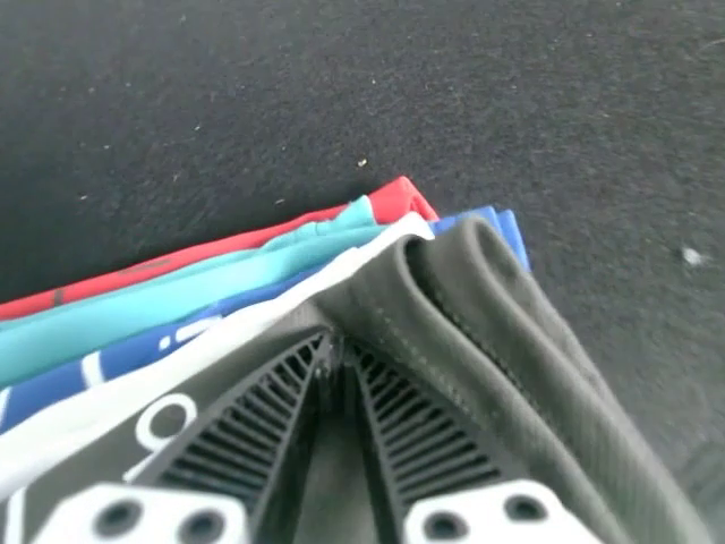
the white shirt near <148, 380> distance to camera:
124 millimeters
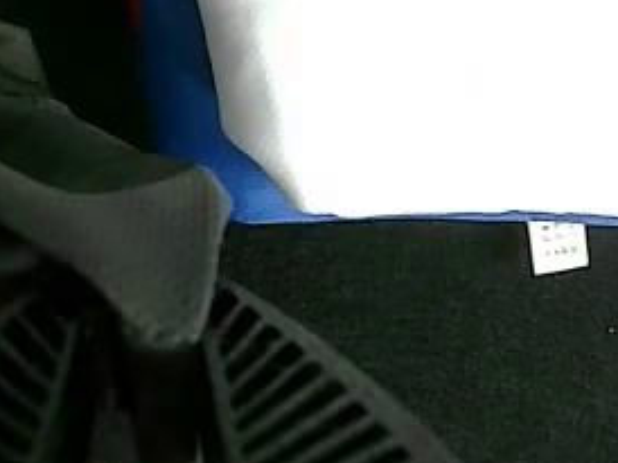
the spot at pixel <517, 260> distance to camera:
281 millimeters
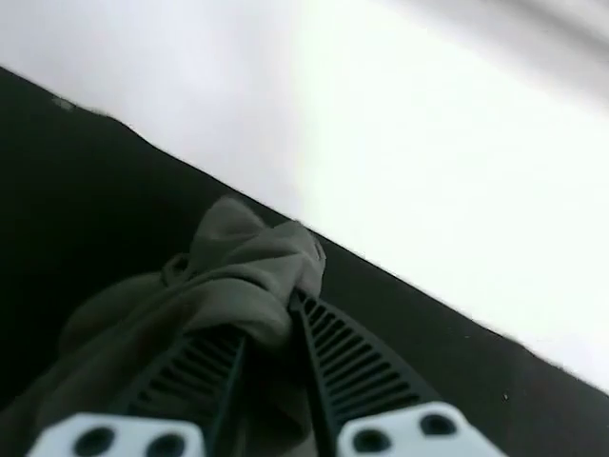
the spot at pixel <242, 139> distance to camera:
341 millimeters
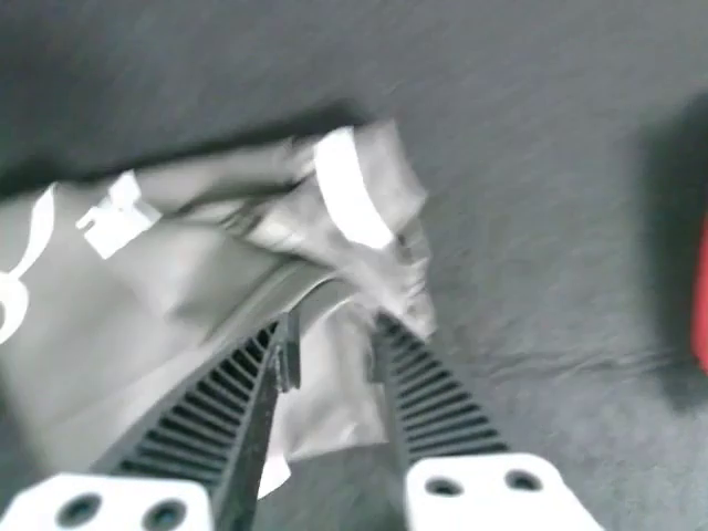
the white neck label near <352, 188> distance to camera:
209 millimeters
